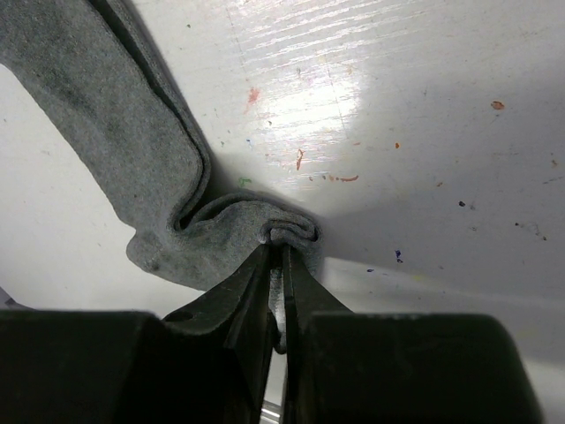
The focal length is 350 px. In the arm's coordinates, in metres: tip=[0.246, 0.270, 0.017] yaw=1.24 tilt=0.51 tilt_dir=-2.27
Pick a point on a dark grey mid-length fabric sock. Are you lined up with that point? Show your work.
Dark grey mid-length fabric sock: at (81, 56)
Spot straight below the gripper: (277, 252)
Gap right in the image ≈ -0.089 m
Gap up in the image ≈ 0.069 m
Image right, in the arm's axes = (cos(yaw), sin(yaw)) = (cos(1.24), sin(1.24)) = (0.325, 0.946)
Image up, in the arm's axes = (-sin(yaw), cos(yaw)) = (-0.946, 0.325)
Move = gap right × image right + gap up × image up = -0.089 × (0.325, 0.946) + 0.069 × (-0.946, 0.325) = (-0.094, -0.062) m
New position = tip + move = (0.246, 0.270) + (-0.094, -0.062) = (0.152, 0.208) m
Distance to move = √((-0.094)² + (-0.062)²) = 0.113 m
Lined up (within 0.02 m)? 0.113 ≥ 0.02, so no
